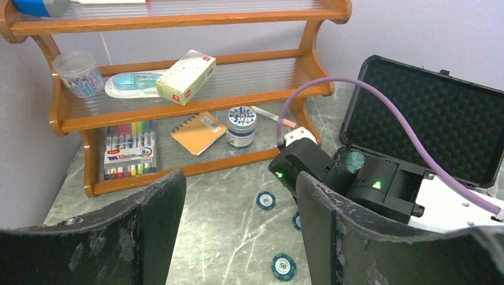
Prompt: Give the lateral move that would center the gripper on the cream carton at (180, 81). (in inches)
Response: left 4.5 in

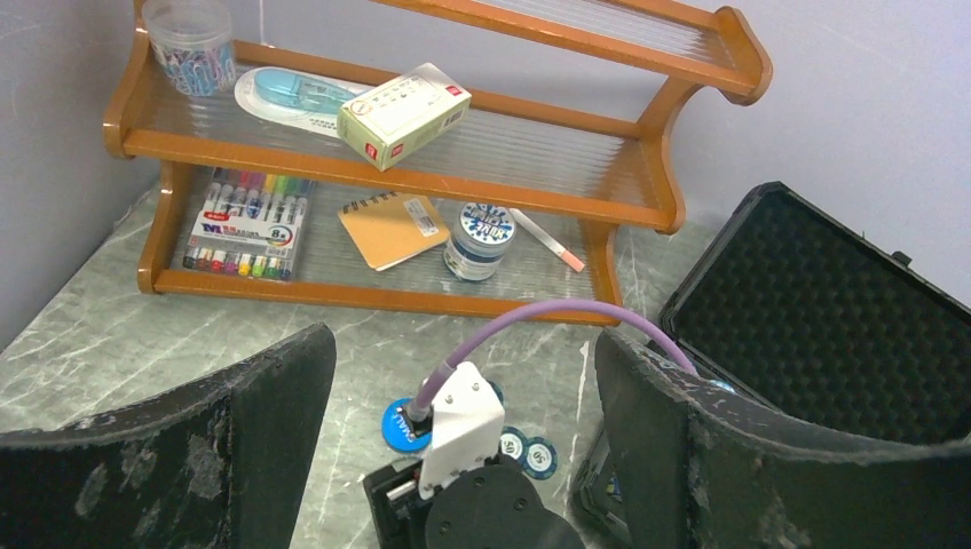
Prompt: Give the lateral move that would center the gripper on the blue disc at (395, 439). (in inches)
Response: left 3.0 in

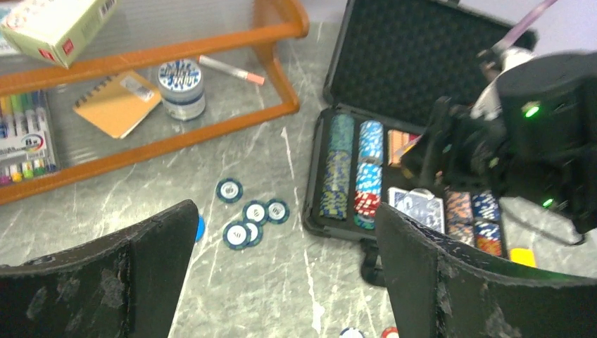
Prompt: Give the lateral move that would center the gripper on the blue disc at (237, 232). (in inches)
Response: left 3.2 in

